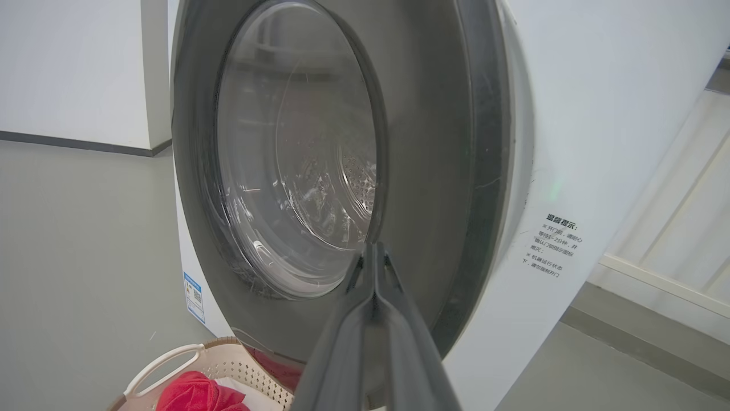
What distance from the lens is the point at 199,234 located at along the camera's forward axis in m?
0.422

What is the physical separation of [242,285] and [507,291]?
32.9cm

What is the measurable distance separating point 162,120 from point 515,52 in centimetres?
206.8

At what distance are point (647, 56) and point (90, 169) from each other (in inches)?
71.72

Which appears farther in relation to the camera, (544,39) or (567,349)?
(567,349)

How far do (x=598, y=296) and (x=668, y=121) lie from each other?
1174 millimetres

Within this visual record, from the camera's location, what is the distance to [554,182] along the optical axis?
213 mm

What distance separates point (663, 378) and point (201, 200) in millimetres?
1346

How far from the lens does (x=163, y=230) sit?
0.957 meters

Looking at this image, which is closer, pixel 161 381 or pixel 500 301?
pixel 500 301

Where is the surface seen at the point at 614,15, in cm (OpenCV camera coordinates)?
(16.1, -13.7, 16.9)

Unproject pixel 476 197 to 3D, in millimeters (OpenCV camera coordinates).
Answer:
(61, -17, 151)

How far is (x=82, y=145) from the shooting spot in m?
1.545

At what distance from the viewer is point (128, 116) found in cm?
157.4

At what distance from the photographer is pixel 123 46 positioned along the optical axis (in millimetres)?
1416

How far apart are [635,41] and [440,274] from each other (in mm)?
193

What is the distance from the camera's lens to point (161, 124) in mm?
1707

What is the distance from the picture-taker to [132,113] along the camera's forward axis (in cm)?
157.0

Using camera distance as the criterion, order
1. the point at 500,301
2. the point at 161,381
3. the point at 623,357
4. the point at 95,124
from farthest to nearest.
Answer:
the point at 95,124, the point at 623,357, the point at 161,381, the point at 500,301

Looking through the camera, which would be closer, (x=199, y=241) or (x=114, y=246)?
(x=199, y=241)

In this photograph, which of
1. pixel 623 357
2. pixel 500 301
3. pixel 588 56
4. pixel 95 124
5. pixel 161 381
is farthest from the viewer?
pixel 95 124

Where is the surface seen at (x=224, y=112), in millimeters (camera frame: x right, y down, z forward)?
(-183, -153, 369)

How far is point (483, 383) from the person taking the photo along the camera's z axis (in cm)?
29.0
